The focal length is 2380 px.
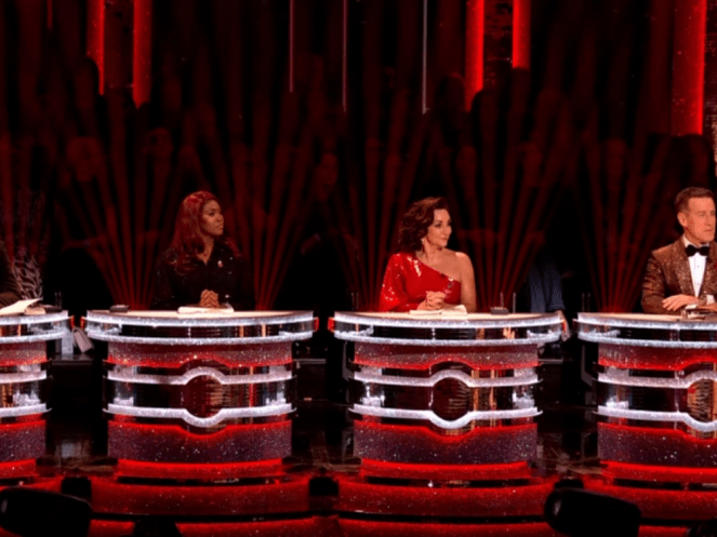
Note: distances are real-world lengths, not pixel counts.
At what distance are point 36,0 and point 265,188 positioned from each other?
5.96 metres

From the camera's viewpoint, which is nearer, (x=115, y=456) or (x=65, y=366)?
(x=115, y=456)

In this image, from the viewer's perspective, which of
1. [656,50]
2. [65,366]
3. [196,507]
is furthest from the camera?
[656,50]

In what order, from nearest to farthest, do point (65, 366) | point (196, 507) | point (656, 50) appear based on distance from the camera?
1. point (196, 507)
2. point (65, 366)
3. point (656, 50)

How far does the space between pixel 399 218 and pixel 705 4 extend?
298 cm

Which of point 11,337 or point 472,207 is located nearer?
point 11,337

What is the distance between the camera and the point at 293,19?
2352 centimetres

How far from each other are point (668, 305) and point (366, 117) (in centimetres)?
858

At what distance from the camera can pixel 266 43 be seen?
23.7m

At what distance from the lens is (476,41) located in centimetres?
2156

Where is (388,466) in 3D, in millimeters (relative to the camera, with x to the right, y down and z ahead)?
(153, 1001, 12050)

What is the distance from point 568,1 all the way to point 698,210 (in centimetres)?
1142

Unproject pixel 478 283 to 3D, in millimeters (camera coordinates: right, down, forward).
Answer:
(902, 114, 17920)

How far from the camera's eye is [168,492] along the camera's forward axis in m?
11.4

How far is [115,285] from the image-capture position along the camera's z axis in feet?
56.2

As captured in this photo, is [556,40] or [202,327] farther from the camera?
[556,40]

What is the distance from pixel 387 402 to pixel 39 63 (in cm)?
1192

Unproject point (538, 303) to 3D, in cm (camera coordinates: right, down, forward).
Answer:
(130, 25, 1725)

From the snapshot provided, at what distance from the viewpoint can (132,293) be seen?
17589 mm

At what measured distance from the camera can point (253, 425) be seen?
11.9 m

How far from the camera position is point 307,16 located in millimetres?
23527

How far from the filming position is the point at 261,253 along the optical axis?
1824cm

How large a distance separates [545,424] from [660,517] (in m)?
4.16
